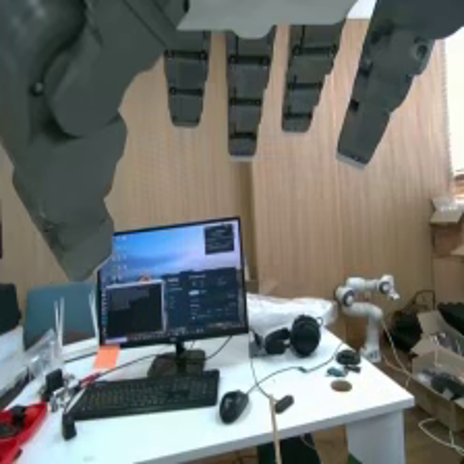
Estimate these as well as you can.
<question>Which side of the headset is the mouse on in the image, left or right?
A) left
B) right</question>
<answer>A)</answer>
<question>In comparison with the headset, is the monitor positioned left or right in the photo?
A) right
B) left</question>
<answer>B)</answer>
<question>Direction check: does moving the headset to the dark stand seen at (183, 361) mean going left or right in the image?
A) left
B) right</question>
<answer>A)</answer>
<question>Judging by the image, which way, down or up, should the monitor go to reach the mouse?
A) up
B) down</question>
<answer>B)</answer>
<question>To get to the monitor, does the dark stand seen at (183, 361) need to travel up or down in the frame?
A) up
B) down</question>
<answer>A)</answer>
